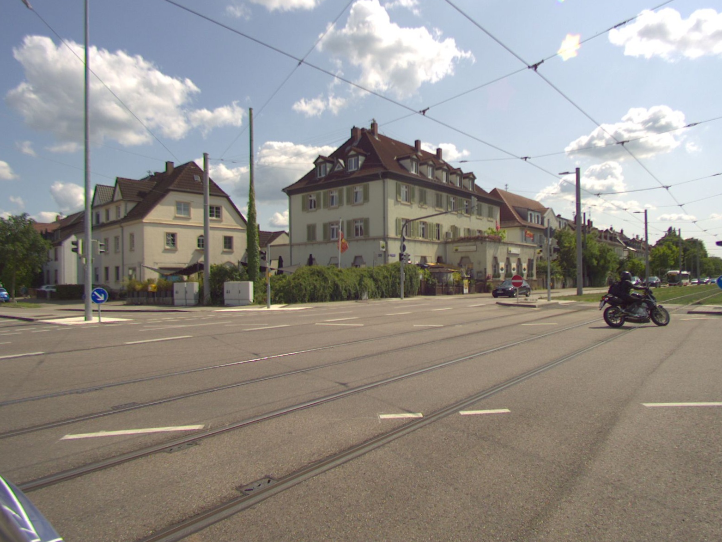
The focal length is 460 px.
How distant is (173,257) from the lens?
1754 inches

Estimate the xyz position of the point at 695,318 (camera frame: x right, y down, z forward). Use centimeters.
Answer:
(944, 131, 1258)

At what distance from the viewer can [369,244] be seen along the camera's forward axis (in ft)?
133

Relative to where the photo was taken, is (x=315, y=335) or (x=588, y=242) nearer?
(x=315, y=335)

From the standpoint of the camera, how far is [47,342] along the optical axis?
10.4 m

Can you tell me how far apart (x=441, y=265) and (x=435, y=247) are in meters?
6.62

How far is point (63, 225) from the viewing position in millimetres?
74853

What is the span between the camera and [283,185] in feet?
155

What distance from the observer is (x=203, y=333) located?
11.3 metres

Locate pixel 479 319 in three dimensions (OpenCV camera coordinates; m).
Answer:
(3.63, 1.44, 13.93)

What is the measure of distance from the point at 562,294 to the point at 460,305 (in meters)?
10.3

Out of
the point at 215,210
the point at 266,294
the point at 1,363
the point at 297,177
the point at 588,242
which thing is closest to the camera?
the point at 1,363

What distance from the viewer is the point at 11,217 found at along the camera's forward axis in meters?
42.0

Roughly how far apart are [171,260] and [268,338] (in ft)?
123

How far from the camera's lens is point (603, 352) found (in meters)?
7.81

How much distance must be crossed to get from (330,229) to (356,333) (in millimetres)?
33383

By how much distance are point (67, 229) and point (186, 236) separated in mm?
32265

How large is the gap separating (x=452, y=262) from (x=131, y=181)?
111 ft

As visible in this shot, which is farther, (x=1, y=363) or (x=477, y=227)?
(x=477, y=227)

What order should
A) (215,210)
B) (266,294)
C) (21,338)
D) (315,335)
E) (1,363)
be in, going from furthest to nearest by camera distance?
(215,210), (266,294), (21,338), (315,335), (1,363)

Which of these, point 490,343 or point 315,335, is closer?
point 490,343

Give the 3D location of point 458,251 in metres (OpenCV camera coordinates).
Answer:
(9.62, -1.90, 45.05)

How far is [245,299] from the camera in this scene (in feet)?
93.9
